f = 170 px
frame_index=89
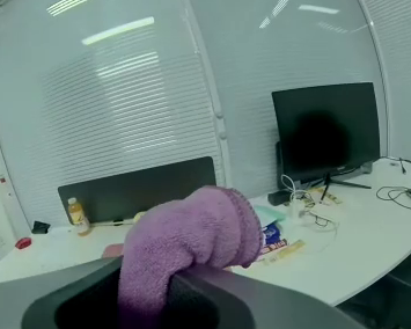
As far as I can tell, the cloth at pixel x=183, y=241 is eighty-two millimetres from the camera.
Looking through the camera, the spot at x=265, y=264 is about four hundred sixty-nine millimetres away.
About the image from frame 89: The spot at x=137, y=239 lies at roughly seventy-nine millimetres from the camera.
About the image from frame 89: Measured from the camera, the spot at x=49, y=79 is five hundred ninety-three millimetres away.
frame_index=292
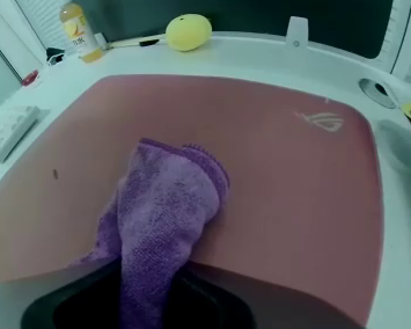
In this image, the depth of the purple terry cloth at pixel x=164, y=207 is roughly ninety-one millimetres.
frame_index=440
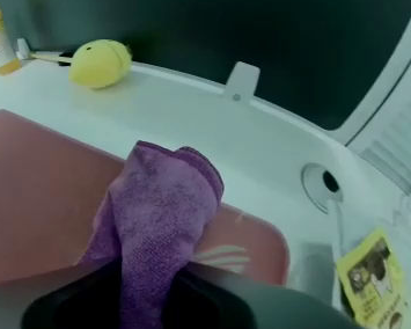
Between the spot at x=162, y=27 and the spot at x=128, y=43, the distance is sixty-six millimetres.
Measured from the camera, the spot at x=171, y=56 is two hundred thirty-nine millimetres away.
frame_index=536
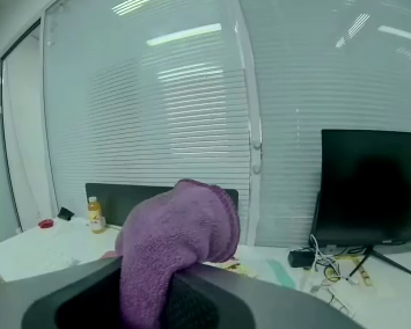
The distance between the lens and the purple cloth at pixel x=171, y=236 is eighty-two millimetres.
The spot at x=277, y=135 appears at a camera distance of six hundred eighty millimetres.
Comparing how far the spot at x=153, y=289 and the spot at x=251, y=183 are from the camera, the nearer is the spot at x=153, y=289.
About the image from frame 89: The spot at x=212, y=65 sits seven hundred forty-six millimetres from the camera.
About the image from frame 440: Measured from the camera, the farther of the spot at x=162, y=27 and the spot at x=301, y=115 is the spot at x=301, y=115.
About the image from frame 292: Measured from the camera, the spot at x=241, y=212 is one hundred thirty millimetres away.
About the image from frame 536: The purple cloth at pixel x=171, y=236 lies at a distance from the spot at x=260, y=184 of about six hundred sixty-seven millimetres.
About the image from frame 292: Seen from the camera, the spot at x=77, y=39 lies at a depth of three hundred thirty-one millimetres.
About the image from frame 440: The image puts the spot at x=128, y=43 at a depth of two hundred thirty-two millimetres.
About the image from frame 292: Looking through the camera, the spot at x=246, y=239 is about one hundred eighteen millimetres away.
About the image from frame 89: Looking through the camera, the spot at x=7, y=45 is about four hundred seventy-five millimetres away.
